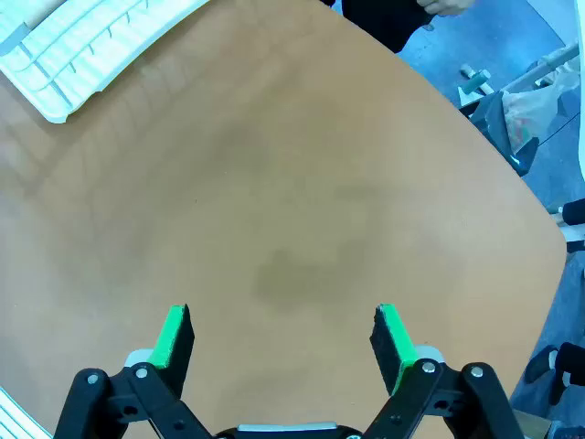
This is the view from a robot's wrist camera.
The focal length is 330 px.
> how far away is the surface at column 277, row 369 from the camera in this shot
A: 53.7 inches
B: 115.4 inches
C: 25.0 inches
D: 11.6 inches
D
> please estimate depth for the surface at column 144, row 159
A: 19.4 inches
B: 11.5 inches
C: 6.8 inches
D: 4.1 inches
B
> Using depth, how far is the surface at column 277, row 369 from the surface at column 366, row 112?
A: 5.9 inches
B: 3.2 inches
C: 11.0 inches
C
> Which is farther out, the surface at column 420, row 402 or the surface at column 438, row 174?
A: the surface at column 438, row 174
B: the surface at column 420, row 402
A
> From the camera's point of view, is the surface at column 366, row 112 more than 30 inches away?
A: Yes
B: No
B
